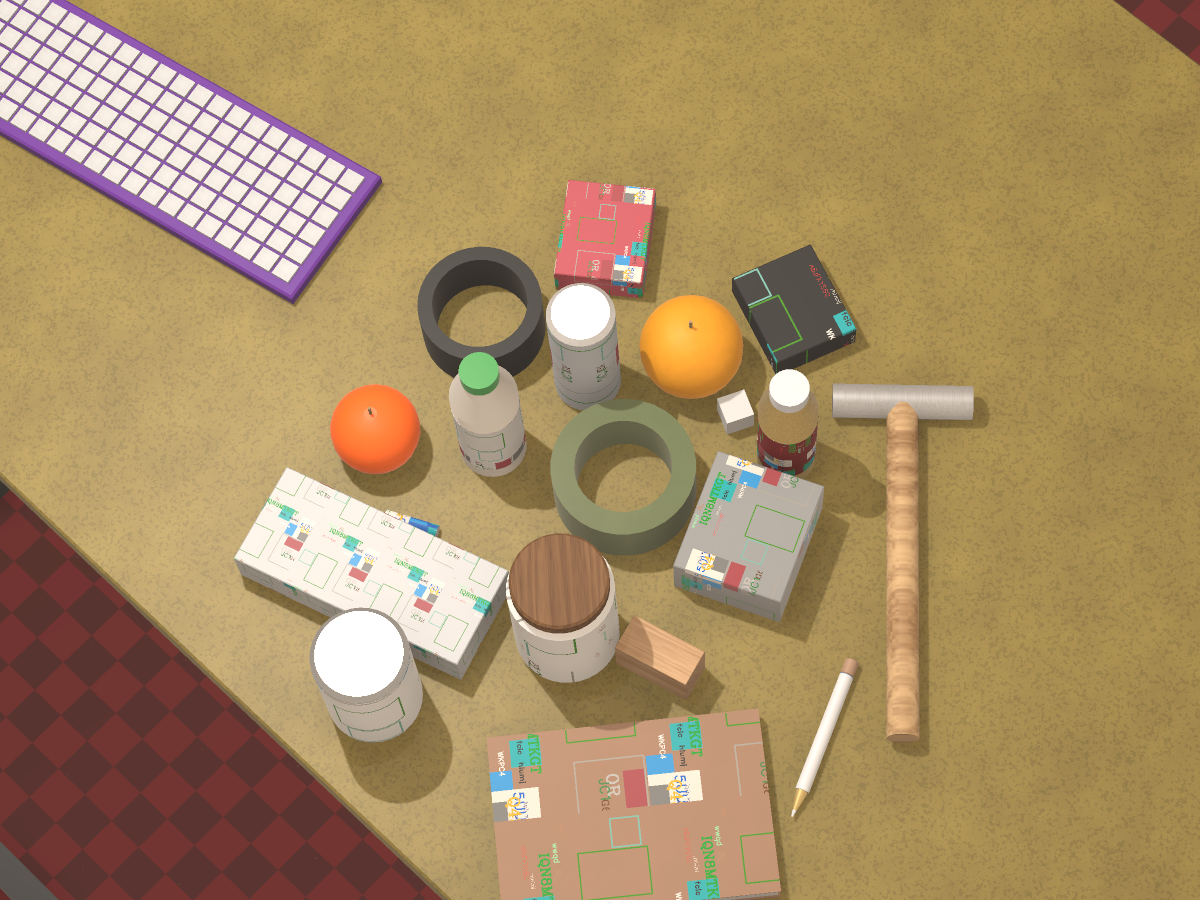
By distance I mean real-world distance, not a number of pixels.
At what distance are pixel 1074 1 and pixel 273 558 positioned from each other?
82.1cm

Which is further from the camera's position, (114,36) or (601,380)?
(114,36)

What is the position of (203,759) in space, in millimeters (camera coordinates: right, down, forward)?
(-437, 341, 3221)

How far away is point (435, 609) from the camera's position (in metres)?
2.233

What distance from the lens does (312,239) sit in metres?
2.379

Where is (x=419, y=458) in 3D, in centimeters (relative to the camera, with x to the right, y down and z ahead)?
(-14.3, 0.7, 232.2)

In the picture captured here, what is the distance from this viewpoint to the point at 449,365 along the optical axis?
2.326 metres

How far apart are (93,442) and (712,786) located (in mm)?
572

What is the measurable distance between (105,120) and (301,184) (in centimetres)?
17.8

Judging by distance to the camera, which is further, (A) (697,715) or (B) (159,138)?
(B) (159,138)

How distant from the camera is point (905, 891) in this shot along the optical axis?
2.176 metres

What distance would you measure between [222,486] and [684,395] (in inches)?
14.72

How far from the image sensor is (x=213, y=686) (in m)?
3.252

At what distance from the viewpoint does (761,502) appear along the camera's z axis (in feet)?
7.365

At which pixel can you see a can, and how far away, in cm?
(366, 674), 214.1 cm

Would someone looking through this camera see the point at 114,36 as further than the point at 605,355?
Yes

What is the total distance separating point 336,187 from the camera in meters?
2.396

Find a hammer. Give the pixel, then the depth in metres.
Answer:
(902, 525), 2.258 metres

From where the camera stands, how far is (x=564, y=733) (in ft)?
7.266
